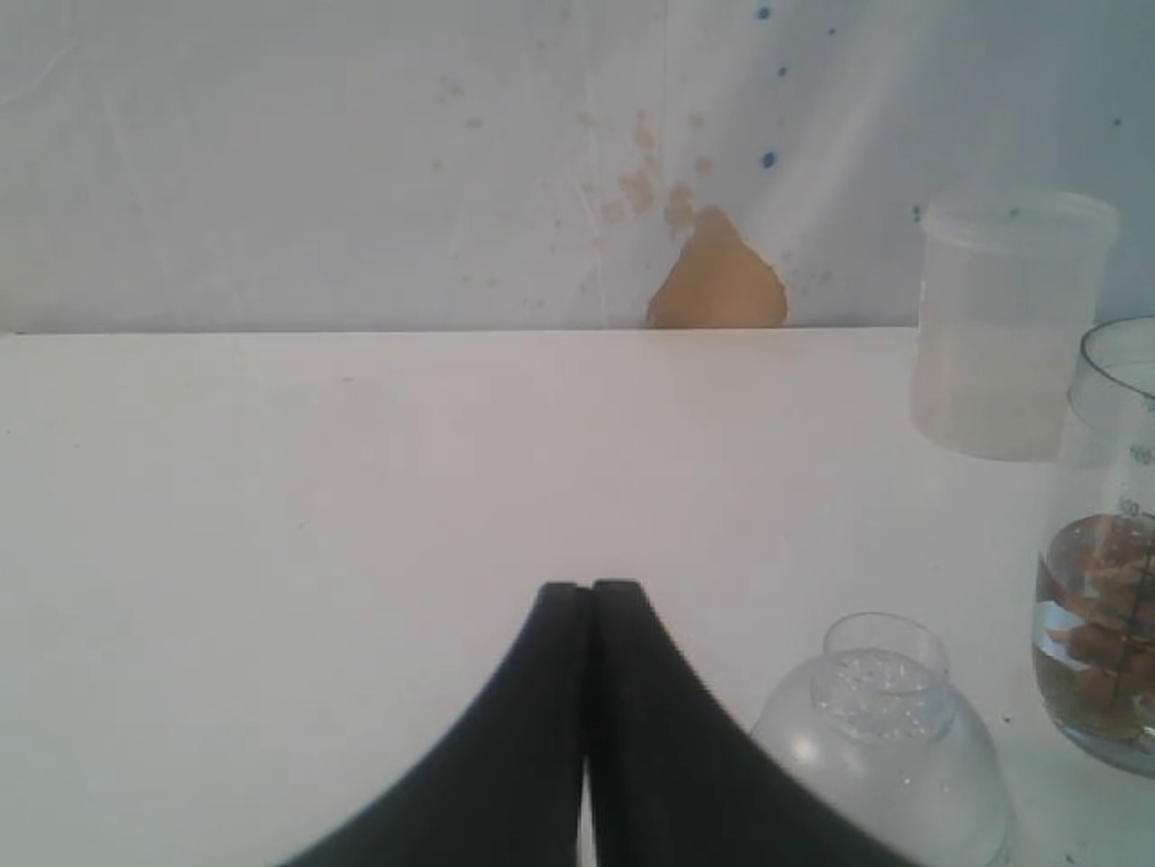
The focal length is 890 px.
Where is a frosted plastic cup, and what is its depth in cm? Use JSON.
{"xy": [1000, 315], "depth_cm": 48.3}
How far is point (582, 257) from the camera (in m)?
0.691
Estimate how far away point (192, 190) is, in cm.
68.8
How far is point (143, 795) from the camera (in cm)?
33.5
